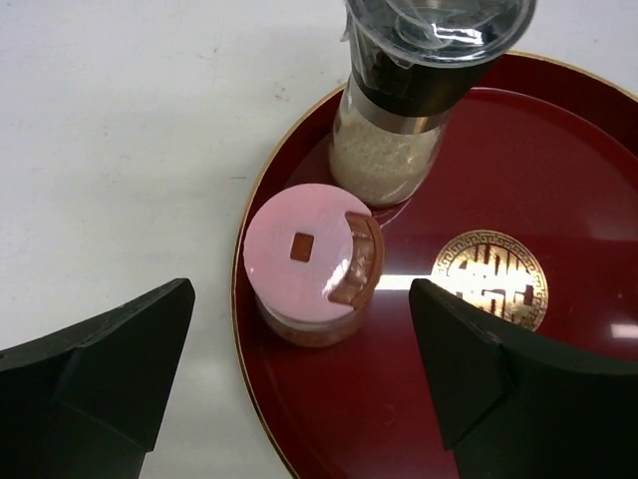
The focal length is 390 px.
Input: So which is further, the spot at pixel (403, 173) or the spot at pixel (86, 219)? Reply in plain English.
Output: Of the spot at pixel (403, 173) and the spot at pixel (86, 219), the one sitting further away is the spot at pixel (86, 219).
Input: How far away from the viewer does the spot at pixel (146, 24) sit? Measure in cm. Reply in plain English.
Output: The depth of the spot at pixel (146, 24) is 28.1 cm.
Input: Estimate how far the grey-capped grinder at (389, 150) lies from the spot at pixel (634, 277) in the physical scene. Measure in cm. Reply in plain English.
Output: Between the spot at pixel (634, 277) and the grey-capped grinder at (389, 150), the distance is 18.2 cm.
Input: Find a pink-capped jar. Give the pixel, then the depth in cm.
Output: (303, 254), 12.7 cm
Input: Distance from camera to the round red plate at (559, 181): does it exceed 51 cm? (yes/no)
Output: No.
